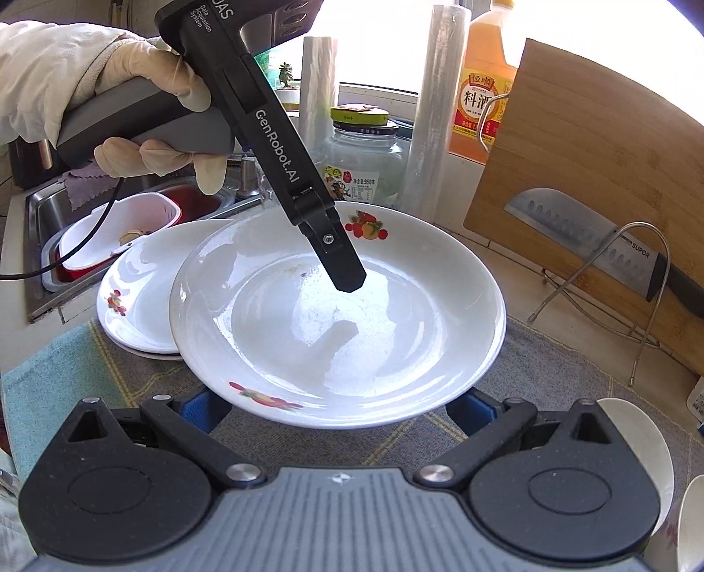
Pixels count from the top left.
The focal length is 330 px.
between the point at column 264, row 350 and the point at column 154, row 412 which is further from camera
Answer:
the point at column 264, row 350
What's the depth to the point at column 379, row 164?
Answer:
367 millimetres
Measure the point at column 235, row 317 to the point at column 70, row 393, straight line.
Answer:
182 millimetres
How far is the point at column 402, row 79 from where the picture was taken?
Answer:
511 millimetres
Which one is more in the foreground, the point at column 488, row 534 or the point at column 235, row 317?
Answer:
the point at column 488, row 534
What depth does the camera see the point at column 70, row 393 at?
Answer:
189 millimetres
